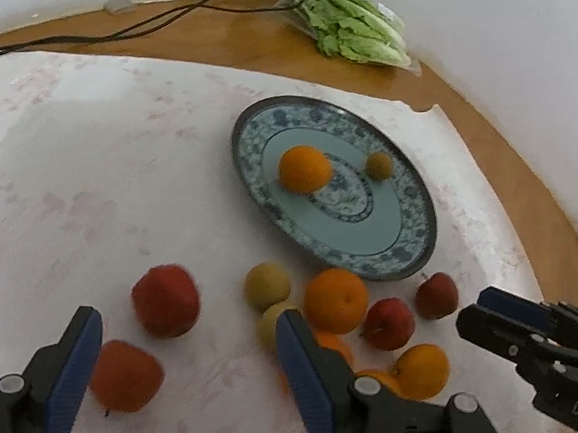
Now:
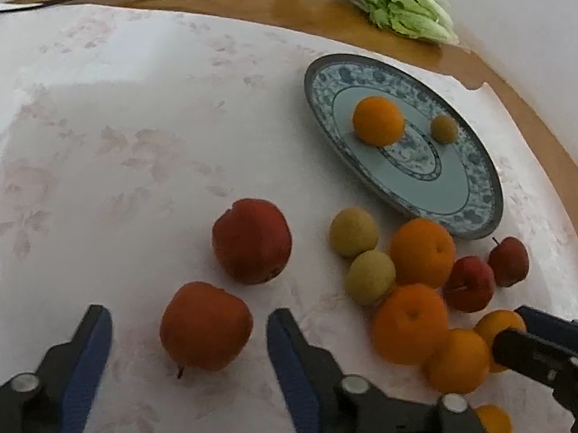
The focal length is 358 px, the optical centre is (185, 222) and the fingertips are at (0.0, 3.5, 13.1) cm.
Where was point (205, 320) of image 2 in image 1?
[123, 371]
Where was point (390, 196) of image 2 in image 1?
[310, 245]
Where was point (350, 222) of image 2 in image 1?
[261, 278]
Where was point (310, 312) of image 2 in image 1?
[225, 358]
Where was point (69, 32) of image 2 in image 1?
[18, 85]
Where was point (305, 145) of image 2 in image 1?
[230, 197]
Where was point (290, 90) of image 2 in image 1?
[221, 140]
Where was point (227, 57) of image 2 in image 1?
[163, 108]
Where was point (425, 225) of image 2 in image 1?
[336, 276]
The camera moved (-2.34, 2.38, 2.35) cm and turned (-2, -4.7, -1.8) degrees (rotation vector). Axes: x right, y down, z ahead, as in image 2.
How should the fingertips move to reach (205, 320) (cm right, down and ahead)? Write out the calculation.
Match in image 1: (123, 371)
Lens distortion: too large to triangulate
Depth ≈ 11.1 cm
Right of the camera = (x - centre x) × depth / focal length = (205 - 185) × 11.1 / 358 = 0.6 cm
Down from the camera = (y - centre y) × depth / focal length = (320 - 222) × 11.1 / 358 = 3.0 cm
Offset = (right, down, depth) - fingertips = (0.6, 3.0, 11.1) - (0.0, 3.5, 13.1) = (0.6, -0.5, -2.0) cm
Between the fingers? yes
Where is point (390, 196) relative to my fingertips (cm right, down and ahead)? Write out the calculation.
Match in image 1: (310, 245)
Lens distortion: too large to triangulate
Depth ≈ 16.5 cm
Right of the camera ≈ 10.7 cm
Down from the camera ≈ -1.3 cm
Offset = (right, down, depth) - fingertips = (10.7, -1.3, 16.5) - (0.0, 3.5, 13.1) = (10.7, -4.8, 3.4) cm
Between the fingers? no
